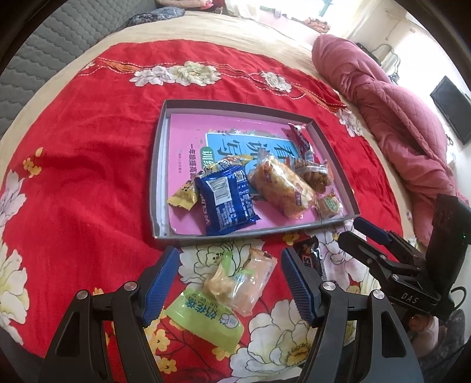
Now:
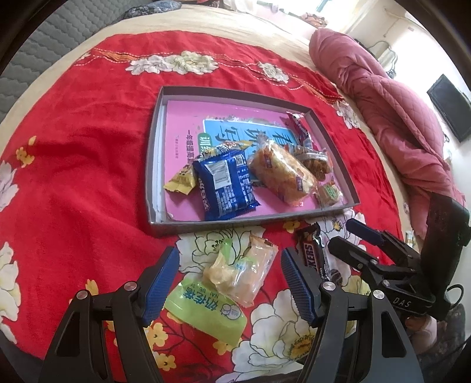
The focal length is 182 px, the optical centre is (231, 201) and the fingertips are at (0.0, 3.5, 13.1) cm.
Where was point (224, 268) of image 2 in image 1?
[224, 280]
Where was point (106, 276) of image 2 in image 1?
[112, 285]
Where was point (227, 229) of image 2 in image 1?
[228, 242]
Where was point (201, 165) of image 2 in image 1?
[202, 182]
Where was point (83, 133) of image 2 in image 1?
[89, 147]
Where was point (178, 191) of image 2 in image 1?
[180, 207]
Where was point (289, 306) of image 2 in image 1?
[286, 316]
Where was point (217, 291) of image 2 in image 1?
[217, 302]
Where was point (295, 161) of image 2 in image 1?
[295, 175]
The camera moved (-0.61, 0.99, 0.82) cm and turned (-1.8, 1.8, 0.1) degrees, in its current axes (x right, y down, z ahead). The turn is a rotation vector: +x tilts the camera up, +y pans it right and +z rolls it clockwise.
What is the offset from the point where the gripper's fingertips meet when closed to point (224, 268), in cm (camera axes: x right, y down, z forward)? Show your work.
Same point in image 1: (224, 280)
Lens distortion: small
Without the rotation = (224, 280) rotated by (1.8, -1.8, -0.1) degrees = (219, 273)
Disparity in x = 219 − 224 = -5 px, too small to triangulate
Depth ≈ 15.8 cm
Right of the camera ≈ -0.6 cm
Down from the camera ≈ 6.0 cm
Offset = (right, down, depth) − fingertips = (-0.6, 6.0, 15.8) − (0.0, 3.5, 13.1) = (-0.6, 2.5, 2.7) cm
If I closed now, would that point be between the fingertips? no
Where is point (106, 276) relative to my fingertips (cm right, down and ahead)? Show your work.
Same point in image 1: (112, 285)
Lens distortion: too large to triangulate
Depth ≈ 12.9 cm
Right of the camera ≈ -11.6 cm
Down from the camera ≈ 6.9 cm
Offset = (right, down, depth) − fingertips = (-11.6, 6.9, 12.9) − (0.0, 3.5, 13.1) = (-11.6, 3.4, -0.2) cm
If I closed now, would that point be between the fingertips? no
